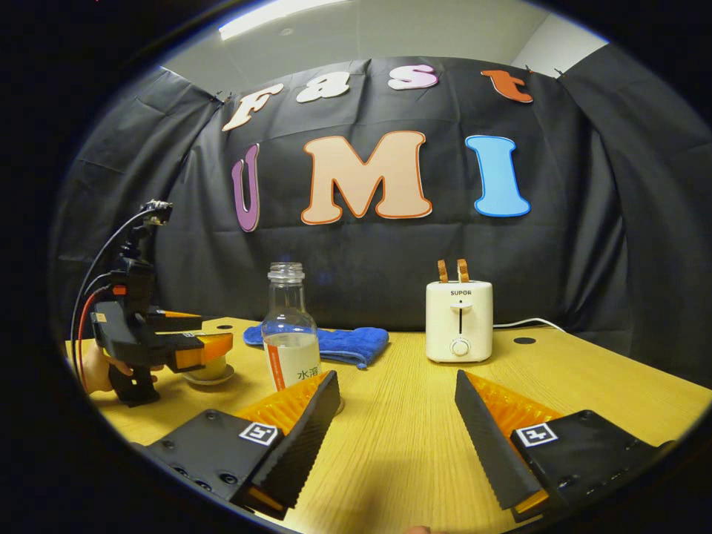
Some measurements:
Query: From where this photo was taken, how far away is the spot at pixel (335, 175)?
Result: roughly 27.0 inches
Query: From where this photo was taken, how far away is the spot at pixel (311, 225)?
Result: roughly 28.6 inches
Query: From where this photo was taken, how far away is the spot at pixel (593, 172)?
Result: roughly 16.5 inches
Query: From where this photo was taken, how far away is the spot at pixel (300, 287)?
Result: roughly 10.4 inches
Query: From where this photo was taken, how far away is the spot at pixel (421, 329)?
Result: roughly 26.1 inches
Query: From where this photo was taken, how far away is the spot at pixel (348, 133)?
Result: roughly 26.9 inches
